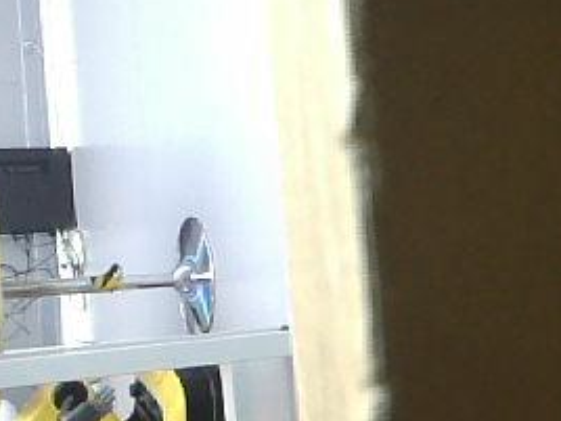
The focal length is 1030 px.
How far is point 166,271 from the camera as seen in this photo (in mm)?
3861

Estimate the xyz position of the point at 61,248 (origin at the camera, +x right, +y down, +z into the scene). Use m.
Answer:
(-1.026, 0.179, 4.938)

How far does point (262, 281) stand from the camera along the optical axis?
3094mm

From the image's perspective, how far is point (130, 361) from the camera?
1990 mm

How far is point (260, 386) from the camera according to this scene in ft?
10.072

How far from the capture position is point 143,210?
405.6cm

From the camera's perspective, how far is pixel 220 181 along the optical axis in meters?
3.336

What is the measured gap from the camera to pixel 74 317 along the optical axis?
15.377 ft

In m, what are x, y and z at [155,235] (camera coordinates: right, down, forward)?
(-0.470, 0.096, 3.944)

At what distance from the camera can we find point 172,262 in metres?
3.784

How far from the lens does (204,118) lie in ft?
11.272
